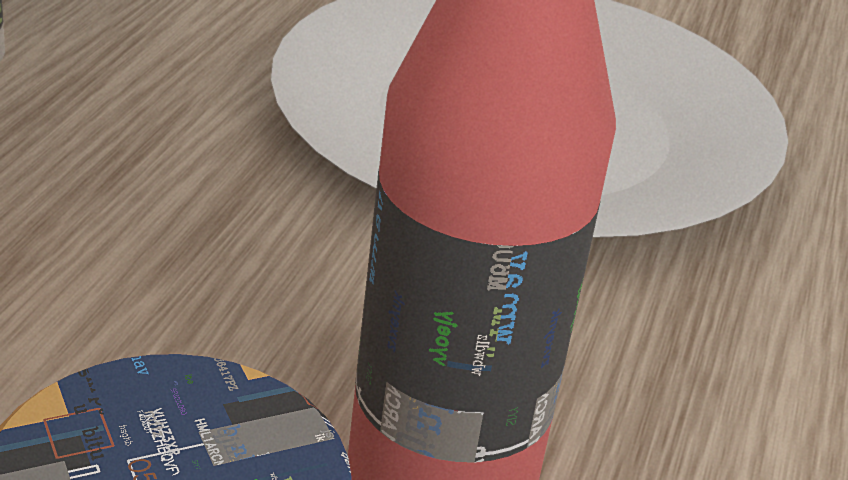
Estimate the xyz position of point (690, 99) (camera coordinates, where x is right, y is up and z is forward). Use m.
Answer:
(0.125, 0.066, 0.653)

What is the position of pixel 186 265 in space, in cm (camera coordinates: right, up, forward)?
(-8.9, -1.0, 51.9)

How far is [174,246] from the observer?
52.8 centimetres

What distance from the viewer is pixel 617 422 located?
0.47 m

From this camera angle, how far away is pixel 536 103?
332 mm

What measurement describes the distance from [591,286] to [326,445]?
271mm

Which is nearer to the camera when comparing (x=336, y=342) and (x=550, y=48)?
(x=550, y=48)

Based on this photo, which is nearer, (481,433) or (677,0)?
(481,433)

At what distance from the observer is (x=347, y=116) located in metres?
0.60

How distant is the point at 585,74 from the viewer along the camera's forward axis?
337 mm

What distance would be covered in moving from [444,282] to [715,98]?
33.0 centimetres

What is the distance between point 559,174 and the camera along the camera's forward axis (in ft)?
1.12

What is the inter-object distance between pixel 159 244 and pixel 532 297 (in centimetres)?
21.1

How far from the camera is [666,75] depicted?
67.0 cm

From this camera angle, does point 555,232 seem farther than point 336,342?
No

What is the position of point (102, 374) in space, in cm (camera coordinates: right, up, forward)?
(-6.7, -2.8, 29.1)

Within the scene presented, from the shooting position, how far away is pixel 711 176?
0.59 meters

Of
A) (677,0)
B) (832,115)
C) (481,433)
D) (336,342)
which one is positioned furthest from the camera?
(677,0)

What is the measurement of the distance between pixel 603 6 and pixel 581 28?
0.39m

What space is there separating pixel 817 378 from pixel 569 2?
233mm

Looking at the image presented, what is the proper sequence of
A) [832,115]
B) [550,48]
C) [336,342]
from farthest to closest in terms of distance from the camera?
[832,115], [336,342], [550,48]

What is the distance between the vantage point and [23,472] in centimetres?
26.5

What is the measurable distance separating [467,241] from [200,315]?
175mm
